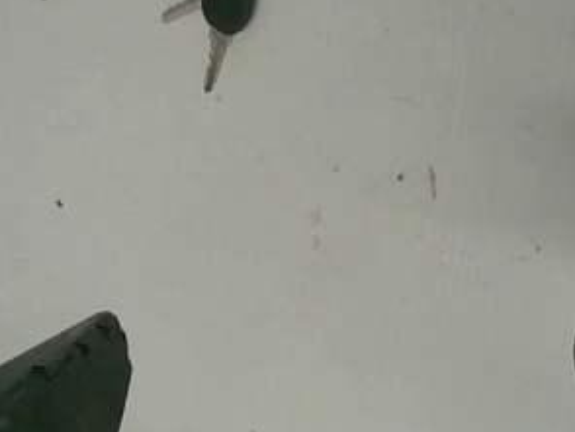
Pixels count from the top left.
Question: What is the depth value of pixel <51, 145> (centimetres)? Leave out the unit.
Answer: 48.4

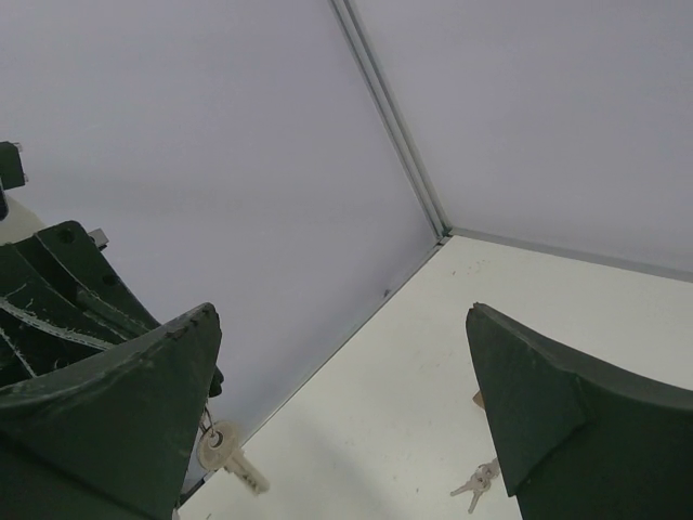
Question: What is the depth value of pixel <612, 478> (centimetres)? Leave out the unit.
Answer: 7.0

